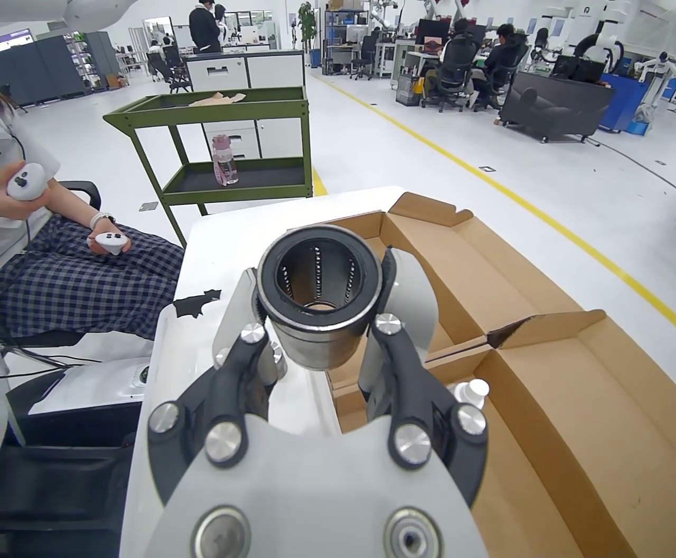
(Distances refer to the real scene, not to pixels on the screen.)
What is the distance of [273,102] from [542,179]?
229.3 cm

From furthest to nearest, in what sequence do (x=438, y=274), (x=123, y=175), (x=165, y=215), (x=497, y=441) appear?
(x=123, y=175) > (x=165, y=215) > (x=438, y=274) > (x=497, y=441)

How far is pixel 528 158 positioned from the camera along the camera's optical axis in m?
2.314

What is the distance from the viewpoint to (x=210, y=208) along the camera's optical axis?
1.723 metres

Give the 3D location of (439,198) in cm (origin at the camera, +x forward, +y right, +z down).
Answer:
(182.3, 80.9, -50.1)

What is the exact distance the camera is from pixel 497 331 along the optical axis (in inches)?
12.33

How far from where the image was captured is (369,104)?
3.778 m

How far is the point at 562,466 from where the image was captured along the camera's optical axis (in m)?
0.227

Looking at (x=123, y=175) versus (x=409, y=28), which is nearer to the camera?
(x=123, y=175)

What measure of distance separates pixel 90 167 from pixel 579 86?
4800 mm

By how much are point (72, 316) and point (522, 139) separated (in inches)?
150.03

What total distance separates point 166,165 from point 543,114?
3896 mm

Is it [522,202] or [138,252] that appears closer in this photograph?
[138,252]

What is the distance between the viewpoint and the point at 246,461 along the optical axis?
0.178ft

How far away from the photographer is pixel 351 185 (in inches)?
79.13

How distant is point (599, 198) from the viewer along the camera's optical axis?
69.69 inches

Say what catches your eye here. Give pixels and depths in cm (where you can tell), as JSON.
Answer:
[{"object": "small black scrap", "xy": [198, 303], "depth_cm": 35.0}, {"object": "small white bottle", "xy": [471, 390], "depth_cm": 20.6}, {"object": "green cart", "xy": [198, 169], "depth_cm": 128.4}, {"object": "steel linear bearing", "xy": [317, 312]}]

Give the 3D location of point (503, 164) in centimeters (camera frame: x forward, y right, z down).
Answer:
(221.5, 159.7, -93.8)
